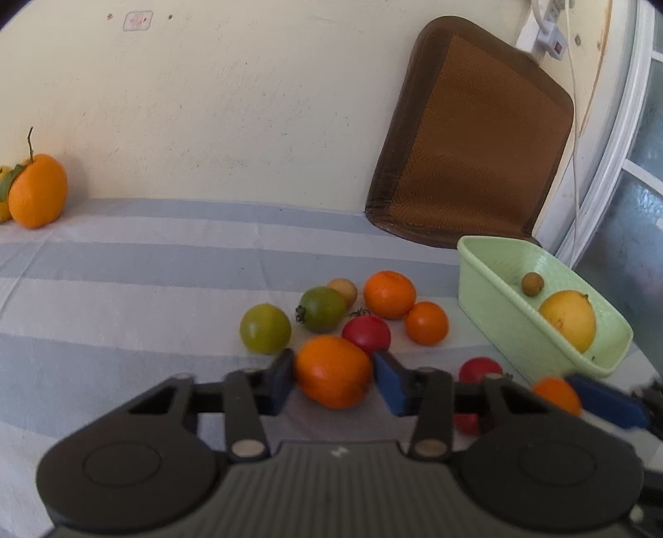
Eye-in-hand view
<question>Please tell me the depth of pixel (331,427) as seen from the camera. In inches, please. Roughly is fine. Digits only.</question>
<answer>6</answer>
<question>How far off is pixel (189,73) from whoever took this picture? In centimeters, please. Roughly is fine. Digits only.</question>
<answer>25</answer>
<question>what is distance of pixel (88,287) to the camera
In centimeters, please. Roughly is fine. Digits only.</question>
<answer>17</answer>
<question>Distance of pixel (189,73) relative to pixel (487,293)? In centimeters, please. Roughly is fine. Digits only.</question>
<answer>37</answer>
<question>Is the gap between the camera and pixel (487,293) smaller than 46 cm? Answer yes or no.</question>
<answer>yes</answer>
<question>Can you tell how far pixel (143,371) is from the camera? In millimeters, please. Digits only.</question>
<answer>138</answer>
